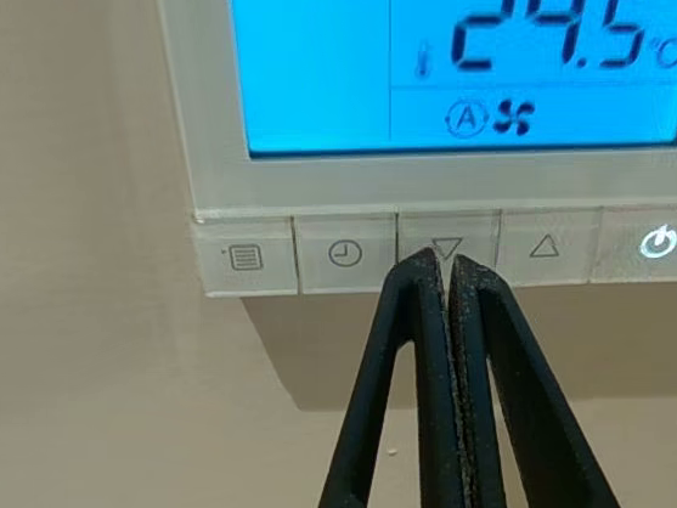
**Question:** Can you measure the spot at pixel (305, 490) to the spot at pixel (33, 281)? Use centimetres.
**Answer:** Best guess: 8.0 cm.

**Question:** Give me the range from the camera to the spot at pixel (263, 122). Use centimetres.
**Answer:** The camera is 11.5 cm from the spot at pixel (263, 122).

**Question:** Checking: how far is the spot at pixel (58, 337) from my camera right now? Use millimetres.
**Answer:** The spot at pixel (58, 337) sits about 161 mm away.

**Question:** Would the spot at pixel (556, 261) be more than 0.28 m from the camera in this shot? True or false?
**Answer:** false

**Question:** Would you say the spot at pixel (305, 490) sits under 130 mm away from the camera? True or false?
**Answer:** false

